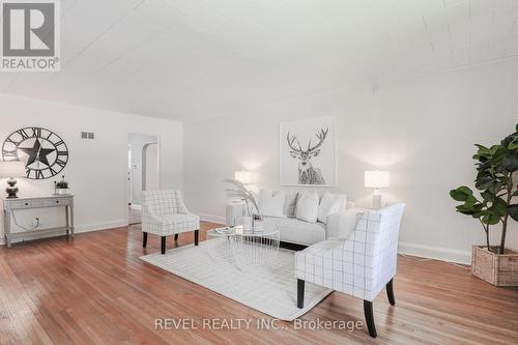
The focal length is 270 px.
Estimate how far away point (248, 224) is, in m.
3.441
